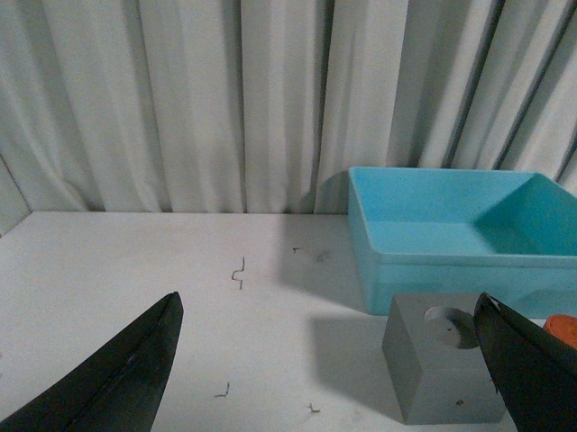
camera to the surface at 151,103 distance pls
(A) 67in (B) 38in (C) 21in (D) 12in
-> C
what is distance of the surface at 533,161 to the camera
(A) 15in (B) 23in
-> B
Give me the depth of the surface at 245,300.
(A) 13in (B) 18in
-> B
What's the depth to the surface at 63,229?
(A) 41in (B) 14in (C) 70in (D) 23in
-> D
For the surface at 537,103 and the surface at 245,384, whose distance to the camera is larger?
(A) the surface at 537,103 (B) the surface at 245,384
-> A
At what distance from the camera does the surface at 81,146 appear?
(A) 14in (B) 37in (C) 22in (D) 60in
-> C
The surface at 245,300 and the surface at 245,384: distance?
(A) 10in (B) 5in (C) 1in (D) 2in
-> B
